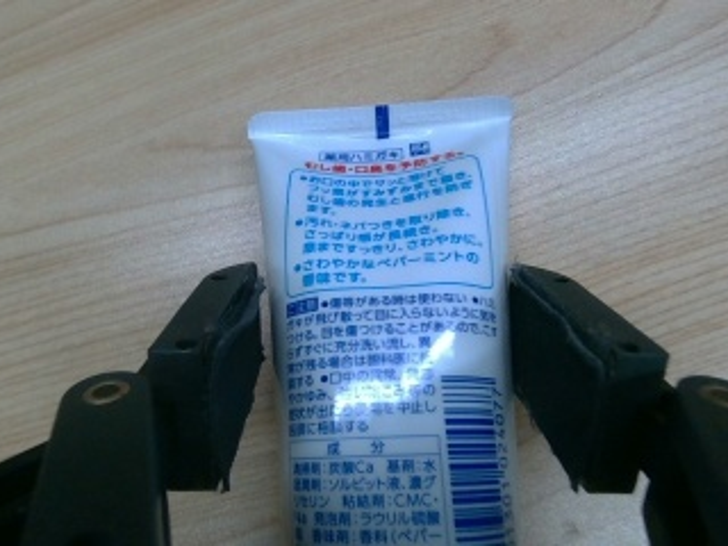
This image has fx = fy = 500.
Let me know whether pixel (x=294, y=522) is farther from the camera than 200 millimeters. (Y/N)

N.

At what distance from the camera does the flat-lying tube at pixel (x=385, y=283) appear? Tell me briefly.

92 millimeters, roughly.

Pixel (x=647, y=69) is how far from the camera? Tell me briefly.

125 millimeters or so.

